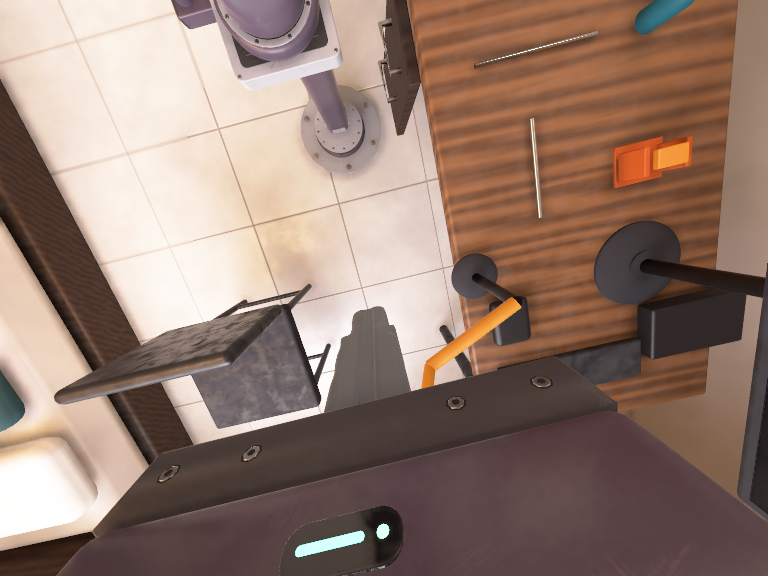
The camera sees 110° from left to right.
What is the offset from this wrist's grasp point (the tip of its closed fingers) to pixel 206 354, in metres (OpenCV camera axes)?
(-0.404, 0.129, 0.442)

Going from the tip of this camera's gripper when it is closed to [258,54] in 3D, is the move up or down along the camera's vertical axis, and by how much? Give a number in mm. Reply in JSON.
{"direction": "up", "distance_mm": 333}

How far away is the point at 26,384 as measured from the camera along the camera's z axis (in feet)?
3.46

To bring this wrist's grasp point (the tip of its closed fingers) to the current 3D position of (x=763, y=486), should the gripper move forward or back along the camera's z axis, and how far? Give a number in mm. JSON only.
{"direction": "forward", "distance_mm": 195}

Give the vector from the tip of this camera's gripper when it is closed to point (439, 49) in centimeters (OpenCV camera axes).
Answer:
(12.6, -53.3, 39.1)

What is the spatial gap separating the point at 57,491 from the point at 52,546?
0.65 meters

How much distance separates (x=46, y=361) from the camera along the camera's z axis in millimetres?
1118

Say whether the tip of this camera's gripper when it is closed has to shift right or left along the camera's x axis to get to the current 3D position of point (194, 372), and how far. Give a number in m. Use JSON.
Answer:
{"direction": "left", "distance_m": 0.428}

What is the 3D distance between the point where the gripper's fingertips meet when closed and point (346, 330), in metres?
1.38

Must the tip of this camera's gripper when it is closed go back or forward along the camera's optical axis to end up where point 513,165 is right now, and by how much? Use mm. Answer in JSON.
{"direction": "forward", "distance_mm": 454}

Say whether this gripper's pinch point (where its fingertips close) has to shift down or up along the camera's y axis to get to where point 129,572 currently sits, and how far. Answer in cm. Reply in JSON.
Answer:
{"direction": "down", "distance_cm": 2.2}

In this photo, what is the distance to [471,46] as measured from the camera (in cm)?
57.5

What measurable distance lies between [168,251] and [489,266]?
1557 millimetres

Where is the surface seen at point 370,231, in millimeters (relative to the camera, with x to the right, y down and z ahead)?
(-70, -292, 1394)

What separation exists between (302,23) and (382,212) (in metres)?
1.04

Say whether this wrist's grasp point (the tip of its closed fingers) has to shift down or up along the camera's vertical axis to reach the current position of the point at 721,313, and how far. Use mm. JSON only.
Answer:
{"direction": "down", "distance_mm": 41}

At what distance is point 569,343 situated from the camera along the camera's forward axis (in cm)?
76.3

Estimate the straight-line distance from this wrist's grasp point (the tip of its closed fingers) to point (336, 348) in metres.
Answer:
1.44

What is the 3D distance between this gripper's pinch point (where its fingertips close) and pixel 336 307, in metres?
1.34

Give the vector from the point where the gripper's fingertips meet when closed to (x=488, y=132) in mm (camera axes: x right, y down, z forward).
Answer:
(247, -381, 434)
